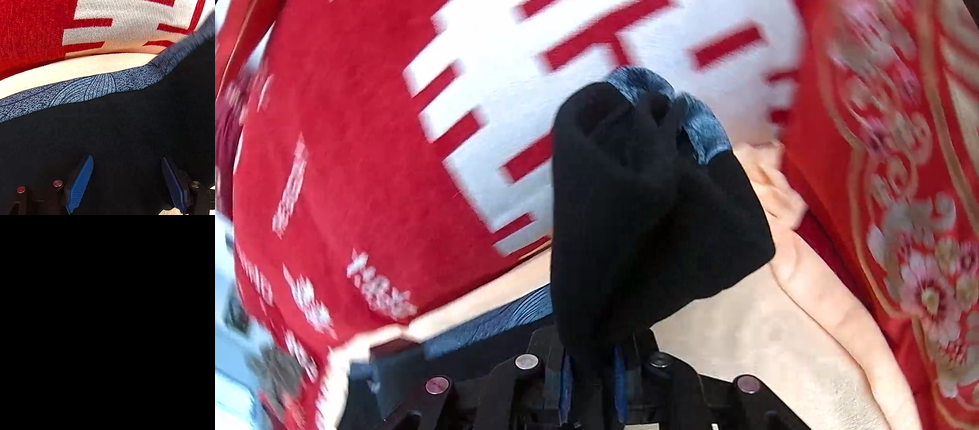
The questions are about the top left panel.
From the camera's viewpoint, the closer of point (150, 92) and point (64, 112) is point (64, 112).
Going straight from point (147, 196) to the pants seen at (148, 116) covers 7.6 centimeters.
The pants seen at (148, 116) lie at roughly 12.7 centimeters from the camera.
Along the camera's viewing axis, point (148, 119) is 12.5 centimeters out.
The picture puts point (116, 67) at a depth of 16.7 centimeters.
